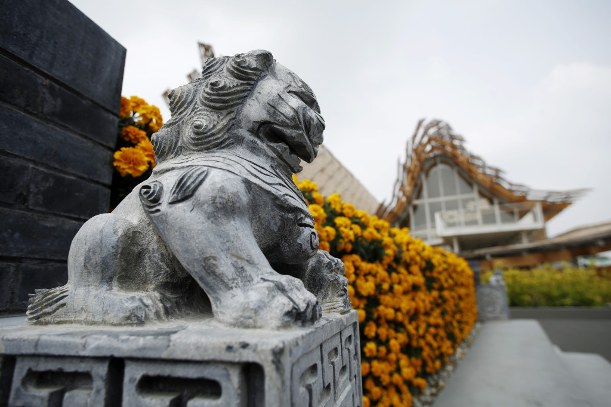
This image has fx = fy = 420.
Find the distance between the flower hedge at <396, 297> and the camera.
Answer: 125.6cm
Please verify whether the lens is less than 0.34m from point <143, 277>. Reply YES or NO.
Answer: NO
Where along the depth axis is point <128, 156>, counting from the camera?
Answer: 98.4cm
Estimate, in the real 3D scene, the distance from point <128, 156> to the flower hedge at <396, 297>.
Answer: 83.8cm
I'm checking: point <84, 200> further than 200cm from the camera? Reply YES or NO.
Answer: NO
